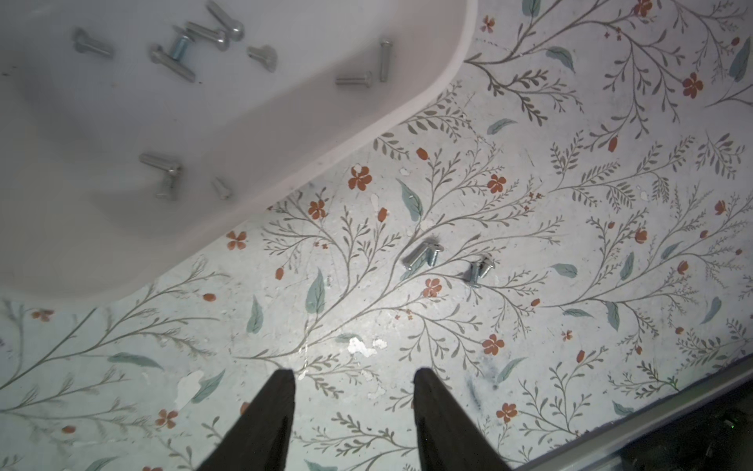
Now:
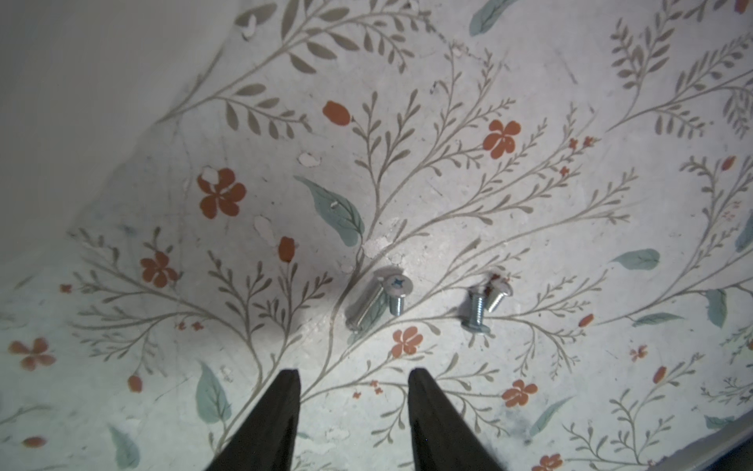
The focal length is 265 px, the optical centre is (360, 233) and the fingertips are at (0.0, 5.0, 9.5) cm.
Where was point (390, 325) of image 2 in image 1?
[425, 274]
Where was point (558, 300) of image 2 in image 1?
[520, 284]
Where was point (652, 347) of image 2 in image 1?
[575, 333]
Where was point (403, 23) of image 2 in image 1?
[458, 122]
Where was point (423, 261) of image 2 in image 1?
[449, 239]
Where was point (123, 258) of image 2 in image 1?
[302, 198]
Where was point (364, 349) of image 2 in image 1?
[408, 286]
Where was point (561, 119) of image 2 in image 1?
[525, 181]
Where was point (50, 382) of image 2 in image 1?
[236, 260]
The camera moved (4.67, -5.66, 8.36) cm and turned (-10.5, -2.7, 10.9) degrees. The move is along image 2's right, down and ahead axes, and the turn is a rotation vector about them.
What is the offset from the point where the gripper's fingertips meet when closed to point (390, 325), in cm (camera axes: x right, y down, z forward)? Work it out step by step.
Same point in image 1: (425, 274)
Lens distortion: small
With the camera's turn undone = (425, 274) rotated by (10.5, 2.7, -10.9) degrees = (440, 211)
Parallax in y = 211 - 325 = -114 px
Pixels from centre = 211 - 233 = -22 px
Depth = (focal length × move down - pixels from centre × move ahead) / parallax = (265 × (-5.66) - (-22) × 8.36) / (-114) = (-1499.9 - (-183.92)) / (-114) = -1315.98 / (-114) = 11.5 cm
Right of the camera ≈ 1.3 cm
Down from the camera ≈ 3.8 cm
From the fingertips = (right, down, depth) - fingertips = (1.3, 3.8, 11.5) - (0.0, 5.0, 9.5) = (1.3, -1.2, 2.0) cm
Would closing now pinch that exact spot? no
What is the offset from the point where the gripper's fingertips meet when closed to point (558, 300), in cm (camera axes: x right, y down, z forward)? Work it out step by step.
Same point in image 1: (520, 284)
Lens distortion: small
With the camera's turn undone = (520, 284) rotated by (10.5, 2.7, -10.9) degrees = (538, 203)
Parallax in y = 203 - 300 = -97 px
Pixels from centre = 203 - 233 = -30 px
Depth = (focal length × move down - pixels from centre × move ahead) / parallax = (265 × (-5.66) - (-30) × 8.36) / (-97) = (-1499.9 - (-250.8)) / (-97) = -1249.1 / (-97) = 12.9 cm
Right of the camera ≈ 9.7 cm
Down from the camera ≈ 3.1 cm
From the fingertips = (right, down, depth) - fingertips = (9.7, 3.1, 12.9) - (0.0, 5.0, 9.5) = (9.7, -1.9, 3.4) cm
Would closing now pinch that exact spot? no
